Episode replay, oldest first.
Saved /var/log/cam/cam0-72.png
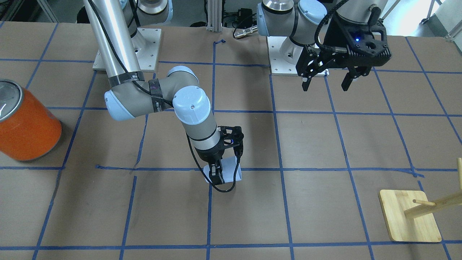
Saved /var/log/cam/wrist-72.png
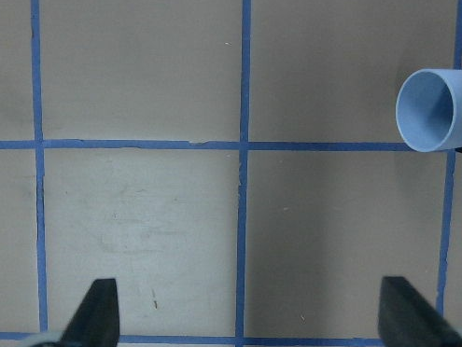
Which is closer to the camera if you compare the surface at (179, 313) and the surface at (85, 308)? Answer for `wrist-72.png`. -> the surface at (85, 308)
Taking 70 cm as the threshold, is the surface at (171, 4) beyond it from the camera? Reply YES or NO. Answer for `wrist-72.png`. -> NO
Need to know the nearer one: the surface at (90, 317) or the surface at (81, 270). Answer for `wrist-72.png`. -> the surface at (90, 317)
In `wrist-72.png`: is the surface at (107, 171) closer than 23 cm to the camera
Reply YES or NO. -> NO
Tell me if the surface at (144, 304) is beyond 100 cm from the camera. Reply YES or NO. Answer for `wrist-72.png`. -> NO
